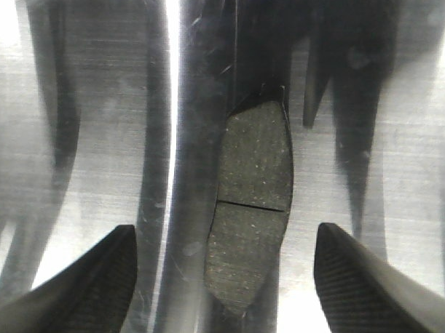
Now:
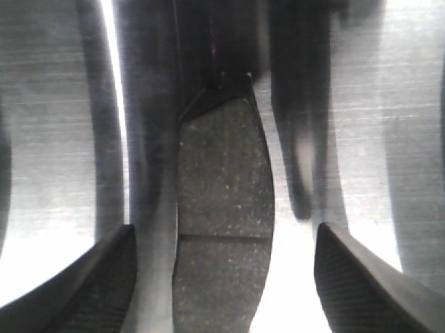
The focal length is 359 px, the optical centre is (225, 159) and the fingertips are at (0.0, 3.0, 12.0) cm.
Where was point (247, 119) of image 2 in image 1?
[277, 116]
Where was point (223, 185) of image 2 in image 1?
[253, 164]
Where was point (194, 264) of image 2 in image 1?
[225, 225]
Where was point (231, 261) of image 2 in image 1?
[254, 226]
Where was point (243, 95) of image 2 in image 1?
[276, 99]
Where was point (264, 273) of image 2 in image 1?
[279, 239]
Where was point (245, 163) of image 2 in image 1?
[271, 149]
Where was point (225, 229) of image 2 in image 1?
[251, 199]
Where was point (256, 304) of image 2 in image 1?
[270, 265]
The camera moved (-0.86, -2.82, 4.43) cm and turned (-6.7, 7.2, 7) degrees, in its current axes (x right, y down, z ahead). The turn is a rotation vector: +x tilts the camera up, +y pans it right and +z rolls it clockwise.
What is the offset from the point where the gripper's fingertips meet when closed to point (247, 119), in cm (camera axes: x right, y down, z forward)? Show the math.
In image 1: (277, 116)
Lens distortion: small
Corrected for the turn = (277, 116) rotated by (6.7, -7.2, -7) degrees = (224, 70)
Parallax in y = 70 - 119 = -49 px
Pixels from centre = 70 - 159 = -89 px
Depth = (focal length * move down - pixels from centre * move ahead) / parallax = (359 * (-2.82) - (-89) * 4.43) / (-49) = (-1012.38 - (-394.27)) / (-49) = -618.11 / (-49) = 12.6 cm
Right of the camera = (x - centre x) * depth / focal length = (247 - 225) * 12.6 / 359 = 0.8 cm
Down from the camera = (y - centre y) * depth / focal length = (119 - 159) * 12.6 / 359 = -1.4 cm
From the fingertips = (right, down, depth) - fingertips = (0.8, -1.4, 12.6) - (0.0, 3.0, 12.0) = (0.8, -4.4, 0.6) cm
Between the fingers? no
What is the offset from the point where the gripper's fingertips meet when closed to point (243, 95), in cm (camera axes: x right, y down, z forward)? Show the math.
In image 1: (276, 99)
Lens distortion: small
Corrected for the turn = (276, 99) rotated by (6.7, -7.2, -7) degrees = (221, 52)
Parallax in y = 52 - 95 = -43 px
Pixels from centre = 52 - 159 = -107 px
Depth = (focal length * move down - pixels from centre * move ahead) / parallax = (359 * (-2.82) - (-107) * 4.43) / (-43) = (-1012.38 - (-474.01)) / (-43) = -538.37 / (-43) = 12.5 cm
Right of the camera = (x - centre x) * depth / focal length = (243 - 225) * 12.5 / 359 = 0.6 cm
Down from the camera = (y - centre y) * depth / focal length = (95 - 159) * 12.5 / 359 = -2.2 cm
From the fingertips = (right, down, depth) - fingertips = (0.6, -2.2, 12.5) - (0.0, 3.0, 12.0) = (0.6, -5.2, 0.5) cm
Between the fingers? no
